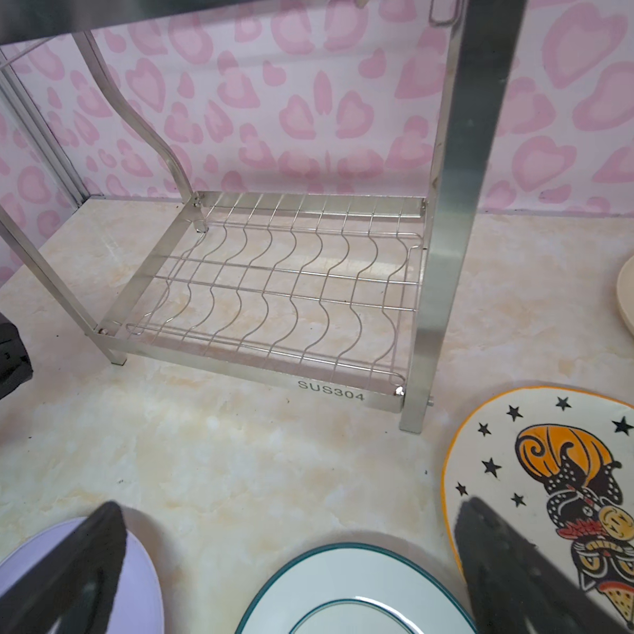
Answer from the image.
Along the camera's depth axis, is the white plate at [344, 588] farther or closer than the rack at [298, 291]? closer
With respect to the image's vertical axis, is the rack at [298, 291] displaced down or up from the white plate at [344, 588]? up
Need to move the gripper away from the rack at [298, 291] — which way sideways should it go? left
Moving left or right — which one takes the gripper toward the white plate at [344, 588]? right
